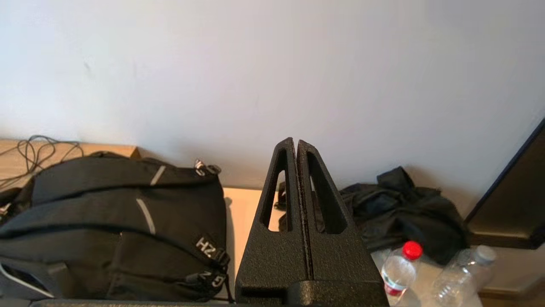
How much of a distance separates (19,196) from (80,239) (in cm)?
23.9

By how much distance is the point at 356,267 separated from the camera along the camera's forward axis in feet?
0.231

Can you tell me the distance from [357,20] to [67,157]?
0.904 m

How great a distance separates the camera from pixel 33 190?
24.54 inches

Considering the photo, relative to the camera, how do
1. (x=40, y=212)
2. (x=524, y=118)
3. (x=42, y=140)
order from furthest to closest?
(x=42, y=140) → (x=524, y=118) → (x=40, y=212)

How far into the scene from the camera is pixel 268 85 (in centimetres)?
66.2

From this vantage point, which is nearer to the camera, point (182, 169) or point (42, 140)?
point (182, 169)

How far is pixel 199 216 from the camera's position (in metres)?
0.631

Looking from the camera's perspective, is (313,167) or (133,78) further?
(133,78)

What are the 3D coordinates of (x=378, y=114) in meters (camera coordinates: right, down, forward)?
(0.254, -0.103, 0.679)

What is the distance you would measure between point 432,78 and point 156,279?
70.0 cm

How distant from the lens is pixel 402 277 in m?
0.567

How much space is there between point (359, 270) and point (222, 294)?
0.692m

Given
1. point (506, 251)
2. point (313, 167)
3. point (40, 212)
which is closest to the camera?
point (313, 167)

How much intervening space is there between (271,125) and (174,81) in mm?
268

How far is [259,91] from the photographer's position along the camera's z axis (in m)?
0.676

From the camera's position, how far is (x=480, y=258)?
0.534m

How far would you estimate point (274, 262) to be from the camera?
7.2 centimetres

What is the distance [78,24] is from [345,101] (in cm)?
63.5

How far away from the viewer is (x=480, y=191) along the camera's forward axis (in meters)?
0.818

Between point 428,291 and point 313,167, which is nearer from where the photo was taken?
point 313,167

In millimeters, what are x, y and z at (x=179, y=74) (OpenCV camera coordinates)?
(-231, -200, 672)

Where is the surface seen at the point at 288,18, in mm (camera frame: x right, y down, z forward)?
(28, -276, 552)
